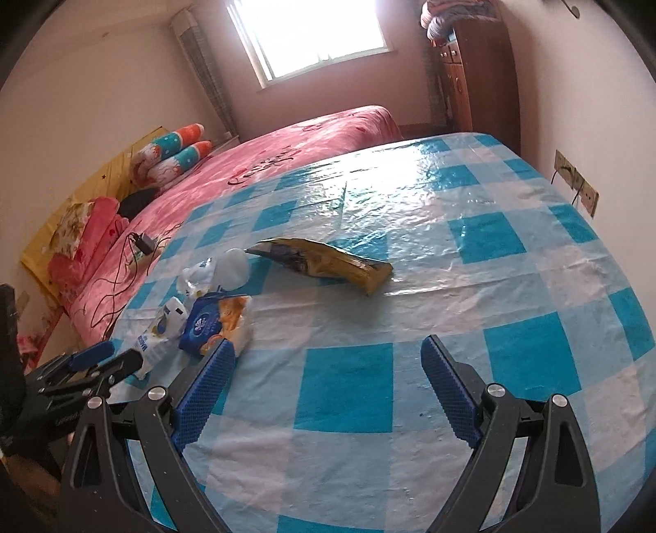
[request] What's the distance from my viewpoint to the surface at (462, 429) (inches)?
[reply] 2.5in
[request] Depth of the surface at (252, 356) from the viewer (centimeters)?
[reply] 17.2cm
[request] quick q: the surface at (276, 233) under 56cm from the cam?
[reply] yes
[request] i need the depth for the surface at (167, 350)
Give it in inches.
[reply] 8.0in
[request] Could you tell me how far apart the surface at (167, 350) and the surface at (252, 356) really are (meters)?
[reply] 0.110m
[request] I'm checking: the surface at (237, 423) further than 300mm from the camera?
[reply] no
